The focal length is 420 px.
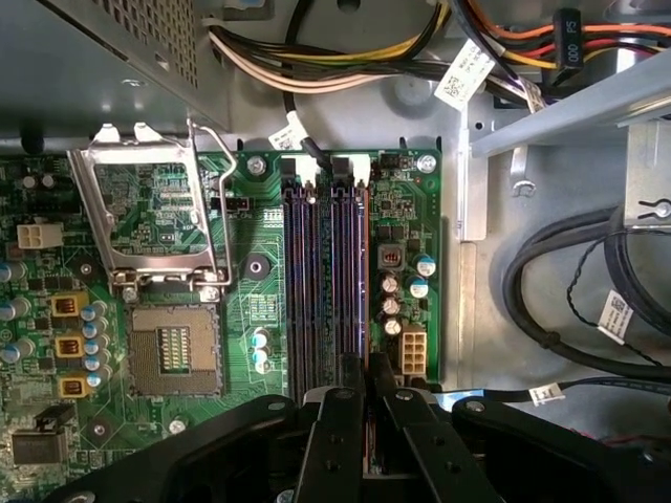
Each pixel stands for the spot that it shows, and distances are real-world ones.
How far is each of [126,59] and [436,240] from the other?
13.2cm

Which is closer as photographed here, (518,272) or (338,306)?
(338,306)

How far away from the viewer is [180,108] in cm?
13.6

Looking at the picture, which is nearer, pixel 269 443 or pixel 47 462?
pixel 269 443

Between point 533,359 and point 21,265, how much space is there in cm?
23.9

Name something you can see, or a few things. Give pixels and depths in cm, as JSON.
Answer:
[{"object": "empty square processor socket", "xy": [172, 346], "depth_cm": 18.4}]

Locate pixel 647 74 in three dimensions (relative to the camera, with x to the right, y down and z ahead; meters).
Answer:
(0.058, -0.034, 0.076)

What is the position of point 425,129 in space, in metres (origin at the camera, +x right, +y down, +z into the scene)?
(0.040, -0.057, 0.185)

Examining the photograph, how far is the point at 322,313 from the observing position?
172mm

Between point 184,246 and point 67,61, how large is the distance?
96 mm

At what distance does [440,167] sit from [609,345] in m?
0.120

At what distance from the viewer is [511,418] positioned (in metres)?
0.103

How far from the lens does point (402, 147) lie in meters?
0.184

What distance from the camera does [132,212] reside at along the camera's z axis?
17.7 cm

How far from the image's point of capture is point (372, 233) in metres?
0.176

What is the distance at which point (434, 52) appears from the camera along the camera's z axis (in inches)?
6.76

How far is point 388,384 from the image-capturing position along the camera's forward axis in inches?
5.33
